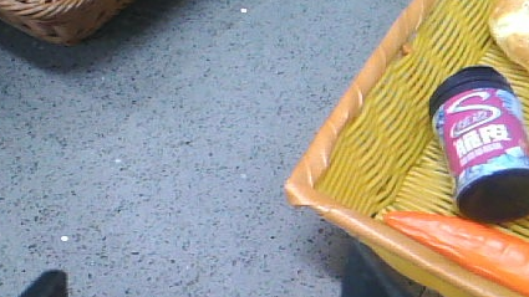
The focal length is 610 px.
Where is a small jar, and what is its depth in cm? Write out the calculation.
Location: (503, 184)
Endpoints: (454, 74), (515, 218)
Span in pixels = sqrt((515 - 454)^2 + (218 - 74)^2) = 156 px
Actual span: about 8.7 cm
Depth = focal length * actual span / span in pixels = 610 * 8.7 / 156 = 34.0 cm
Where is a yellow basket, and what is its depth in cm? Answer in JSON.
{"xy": [372, 162], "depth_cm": 33.9}
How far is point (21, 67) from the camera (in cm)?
45.2
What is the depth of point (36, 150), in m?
0.397
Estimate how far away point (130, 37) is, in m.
0.472
